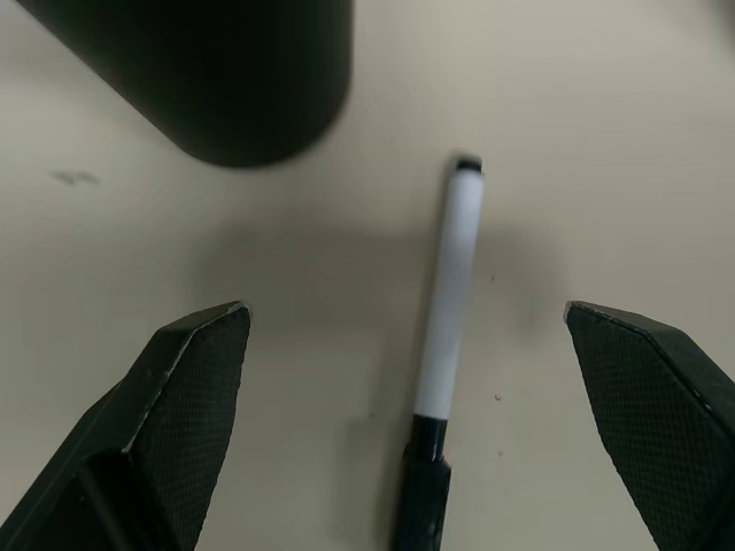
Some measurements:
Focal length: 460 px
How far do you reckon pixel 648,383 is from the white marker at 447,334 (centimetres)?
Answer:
5.6
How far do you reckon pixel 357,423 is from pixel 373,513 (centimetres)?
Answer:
2.3
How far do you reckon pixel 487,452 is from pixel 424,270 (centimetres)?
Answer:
5.1
